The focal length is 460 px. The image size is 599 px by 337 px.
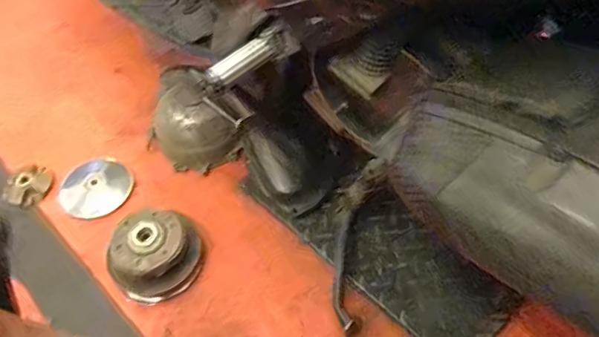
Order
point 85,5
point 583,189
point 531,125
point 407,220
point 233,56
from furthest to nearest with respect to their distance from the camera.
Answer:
point 85,5 → point 407,220 → point 233,56 → point 531,125 → point 583,189

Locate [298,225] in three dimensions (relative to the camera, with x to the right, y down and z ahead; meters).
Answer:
(-0.002, 0.102, 0.819)

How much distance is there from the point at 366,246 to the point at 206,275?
27.8cm

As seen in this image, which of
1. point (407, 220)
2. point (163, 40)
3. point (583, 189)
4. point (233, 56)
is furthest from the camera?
point (407, 220)

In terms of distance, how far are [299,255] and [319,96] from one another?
0.281 m

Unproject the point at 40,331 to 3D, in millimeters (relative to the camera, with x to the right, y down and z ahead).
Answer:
(-190, 120, 336)

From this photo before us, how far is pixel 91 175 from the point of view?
0.869m

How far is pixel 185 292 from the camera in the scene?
754 mm

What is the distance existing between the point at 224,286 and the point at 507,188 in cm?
55.0

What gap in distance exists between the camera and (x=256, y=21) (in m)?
0.474

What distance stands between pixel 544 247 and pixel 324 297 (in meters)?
0.480

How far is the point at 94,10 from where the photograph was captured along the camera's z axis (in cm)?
118.2

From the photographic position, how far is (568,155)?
1.011 ft

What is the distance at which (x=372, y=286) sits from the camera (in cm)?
75.3

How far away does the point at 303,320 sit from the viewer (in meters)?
0.728

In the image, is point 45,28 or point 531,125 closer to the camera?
point 531,125

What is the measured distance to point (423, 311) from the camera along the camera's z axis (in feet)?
2.403

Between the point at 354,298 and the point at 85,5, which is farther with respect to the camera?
the point at 85,5

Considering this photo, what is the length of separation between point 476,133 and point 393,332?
1.519 feet

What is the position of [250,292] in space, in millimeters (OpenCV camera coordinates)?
(-81, 205, 760)

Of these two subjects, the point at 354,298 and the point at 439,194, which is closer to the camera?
the point at 439,194

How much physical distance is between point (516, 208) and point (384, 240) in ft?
1.599

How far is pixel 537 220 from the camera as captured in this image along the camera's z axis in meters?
0.309
